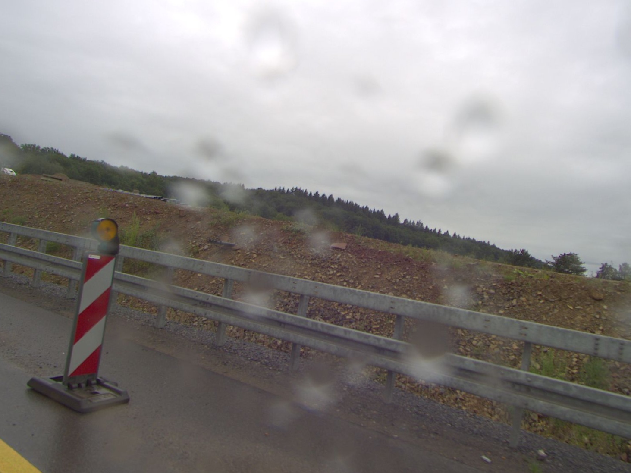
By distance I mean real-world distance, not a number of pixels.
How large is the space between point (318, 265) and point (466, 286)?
445cm

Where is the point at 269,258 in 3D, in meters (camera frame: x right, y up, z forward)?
(-1.50, -0.69, 14.17)

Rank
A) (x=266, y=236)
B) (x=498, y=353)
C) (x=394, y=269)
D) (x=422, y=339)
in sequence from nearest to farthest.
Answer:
1. (x=498, y=353)
2. (x=422, y=339)
3. (x=394, y=269)
4. (x=266, y=236)

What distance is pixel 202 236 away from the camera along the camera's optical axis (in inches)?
665

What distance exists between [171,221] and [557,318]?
15.5 meters

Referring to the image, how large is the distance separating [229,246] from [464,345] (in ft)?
29.7

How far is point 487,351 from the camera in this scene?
9025 mm

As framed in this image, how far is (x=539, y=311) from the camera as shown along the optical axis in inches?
379

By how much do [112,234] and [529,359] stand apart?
56.1 feet

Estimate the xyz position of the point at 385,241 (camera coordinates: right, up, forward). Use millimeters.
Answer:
(2497, -160, 14901)

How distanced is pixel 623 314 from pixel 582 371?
2236mm

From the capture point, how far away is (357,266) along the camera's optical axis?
41.7 ft

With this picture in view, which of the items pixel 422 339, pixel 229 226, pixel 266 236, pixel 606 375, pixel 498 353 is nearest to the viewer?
pixel 606 375

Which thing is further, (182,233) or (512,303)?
(182,233)

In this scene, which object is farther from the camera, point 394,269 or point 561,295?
point 394,269

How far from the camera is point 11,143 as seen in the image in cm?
1338

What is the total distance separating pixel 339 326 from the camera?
10.8m

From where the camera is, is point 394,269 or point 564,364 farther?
point 394,269

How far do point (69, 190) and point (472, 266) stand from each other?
24.4 m

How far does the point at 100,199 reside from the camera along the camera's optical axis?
23.6 metres

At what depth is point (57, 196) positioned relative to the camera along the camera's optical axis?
25.5 metres

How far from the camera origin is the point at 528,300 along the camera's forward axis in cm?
1009

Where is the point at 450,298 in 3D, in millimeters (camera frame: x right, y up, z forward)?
(3556, -1560, 10891)
